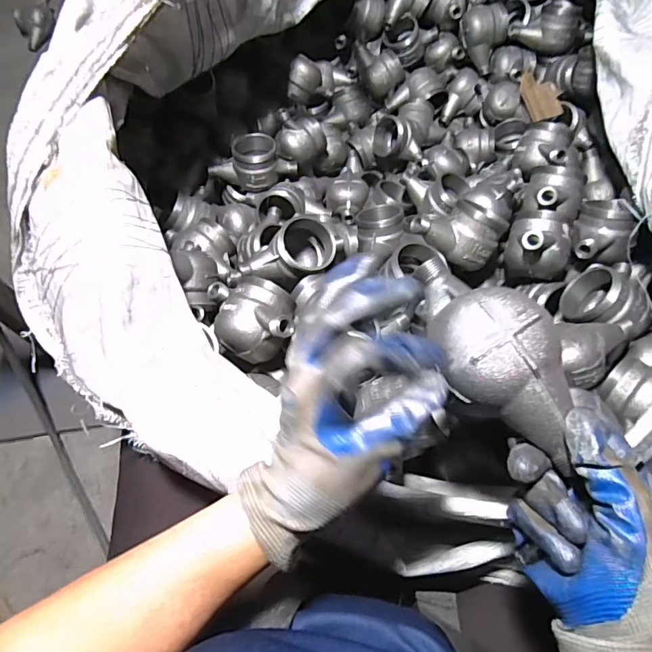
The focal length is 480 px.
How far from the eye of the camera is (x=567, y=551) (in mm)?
274

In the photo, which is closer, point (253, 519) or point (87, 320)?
point (253, 519)

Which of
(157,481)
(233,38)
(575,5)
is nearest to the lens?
(157,481)

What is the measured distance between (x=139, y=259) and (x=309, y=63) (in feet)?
2.36

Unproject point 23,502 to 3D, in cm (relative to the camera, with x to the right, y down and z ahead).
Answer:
(-57.3, 33.5, 91.6)

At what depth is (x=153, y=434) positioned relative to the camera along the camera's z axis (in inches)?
16.58

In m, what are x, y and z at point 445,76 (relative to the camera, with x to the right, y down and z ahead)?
(0.254, -0.531, 1.028)

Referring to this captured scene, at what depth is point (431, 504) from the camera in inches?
15.70

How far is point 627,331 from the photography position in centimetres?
55.9

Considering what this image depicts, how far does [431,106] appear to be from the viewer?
1012mm

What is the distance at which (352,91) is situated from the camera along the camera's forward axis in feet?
3.38

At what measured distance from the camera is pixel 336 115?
104.8 cm

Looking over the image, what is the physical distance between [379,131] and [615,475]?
845 millimetres

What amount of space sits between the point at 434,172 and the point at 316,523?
714 mm

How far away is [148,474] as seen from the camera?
49.7cm

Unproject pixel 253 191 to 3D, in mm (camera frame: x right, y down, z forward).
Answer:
(-127, -237, 852)

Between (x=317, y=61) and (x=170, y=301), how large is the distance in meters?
0.78

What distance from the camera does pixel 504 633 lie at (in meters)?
0.43

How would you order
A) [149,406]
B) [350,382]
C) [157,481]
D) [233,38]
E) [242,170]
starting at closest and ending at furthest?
[350,382] < [149,406] < [157,481] < [233,38] < [242,170]

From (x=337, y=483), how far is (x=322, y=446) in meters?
0.02

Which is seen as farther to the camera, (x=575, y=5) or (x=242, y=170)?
(x=575, y=5)

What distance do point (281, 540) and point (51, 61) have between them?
561 millimetres
